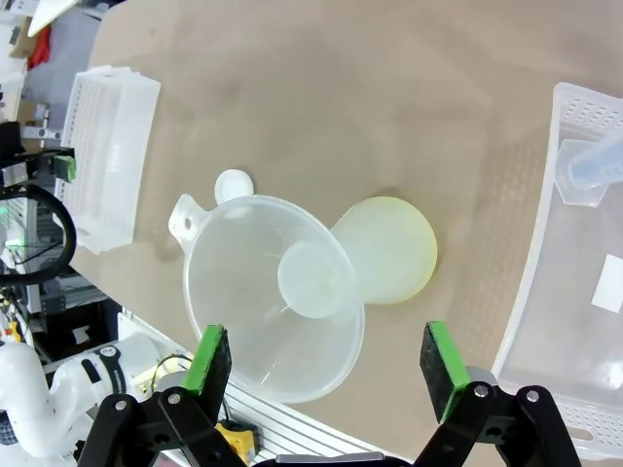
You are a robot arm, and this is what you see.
Operator: Please verify whether the lens is less than 300 millimeters from the spot at <78, 207>.
Robot: no
Operator: Range to the funnel near <272, 297>, in mm? Number only.
Robot: 203
Operator: i need the depth for the spot at <35, 400>
[mm] Number only.
Robot: 450
Operator: How far apart, point to point, are the spot at <308, 425> and the spot at <463, 136>, in mm? Number only.
Robot: 535
Operator: Which of the spot at <564, 236> and the spot at <60, 309> is at the front, depth-wise?
Robot: spot at <564, 236>
Operator: Length of the straight line joining the funnel near <272, 297> and the liquid near <402, 256>, in mm? Number only.
Robot: 166
Operator: Is the spot at <308, 425> more in the foreground than the spot at <463, 136>?
Robot: no
